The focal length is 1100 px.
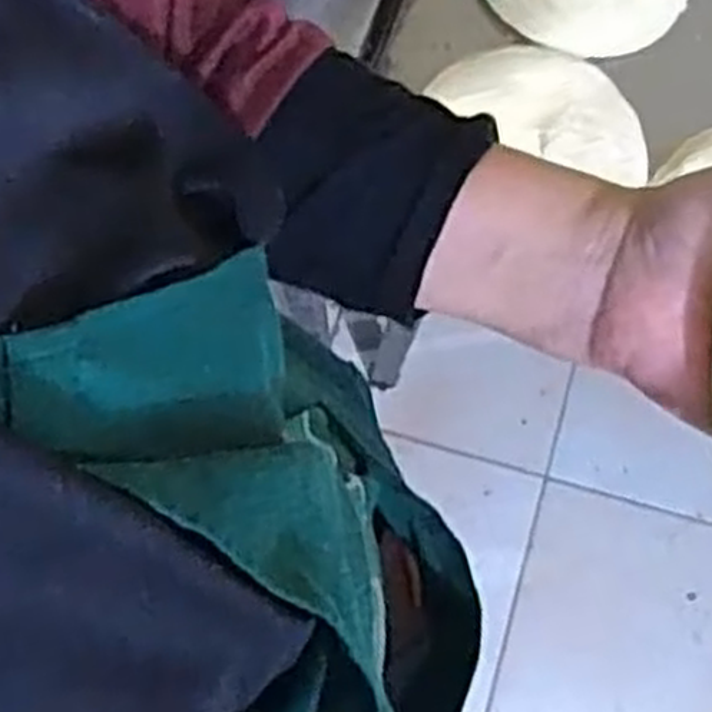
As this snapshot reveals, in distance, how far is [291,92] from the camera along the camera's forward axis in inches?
13.86

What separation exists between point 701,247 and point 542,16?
41.5 cm

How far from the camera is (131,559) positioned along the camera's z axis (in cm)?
22.0

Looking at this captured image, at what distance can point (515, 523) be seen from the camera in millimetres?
1327

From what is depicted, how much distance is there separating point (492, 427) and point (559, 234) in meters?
1.05

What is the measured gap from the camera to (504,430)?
1356 mm

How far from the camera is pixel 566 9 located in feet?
2.21

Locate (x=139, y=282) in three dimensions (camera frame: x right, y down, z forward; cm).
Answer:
(-4.8, -1.7, 25.4)

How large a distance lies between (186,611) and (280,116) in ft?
0.56

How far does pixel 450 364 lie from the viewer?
4.550ft

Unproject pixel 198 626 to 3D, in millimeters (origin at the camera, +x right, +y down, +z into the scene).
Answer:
(-32, 56, 238)

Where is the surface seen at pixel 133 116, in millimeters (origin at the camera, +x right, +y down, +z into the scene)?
(-56, -61, 285)

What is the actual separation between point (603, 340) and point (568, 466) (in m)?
1.03

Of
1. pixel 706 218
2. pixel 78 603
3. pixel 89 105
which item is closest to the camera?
pixel 78 603

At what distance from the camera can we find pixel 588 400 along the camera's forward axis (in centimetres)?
133.6

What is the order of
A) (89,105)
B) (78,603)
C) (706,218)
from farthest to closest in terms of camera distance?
(706,218)
(89,105)
(78,603)

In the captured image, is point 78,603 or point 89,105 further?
point 89,105

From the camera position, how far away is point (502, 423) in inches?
53.51

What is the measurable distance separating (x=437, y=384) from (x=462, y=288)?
104.4cm

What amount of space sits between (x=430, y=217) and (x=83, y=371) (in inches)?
5.62

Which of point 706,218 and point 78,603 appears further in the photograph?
point 706,218

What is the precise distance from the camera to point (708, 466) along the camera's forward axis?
128.8 cm
